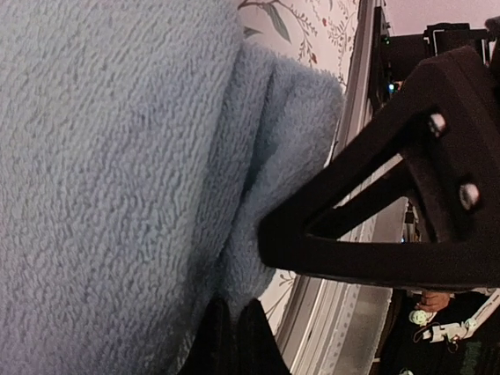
Question: How far forward, along the gripper's axis, is the silver metal table rail at x=328, y=334 from the tips of the jaws? Use mm.
Answer: around 73 millimetres

Question: left or right of the gripper, the silver metal table rail at x=328, y=334?
Answer: right

Question: For the fingers to point straight at the light blue terry towel at x=131, y=137, how much horizontal and vertical travel is needed? Use mm.
Answer: left: 25 millimetres and up: 61 millimetres

Question: Vertically, in the tool's frame, how far is it from the tool tip's line to the silver metal table rail at x=328, y=334? Use mm.
Answer: down: 147 millimetres

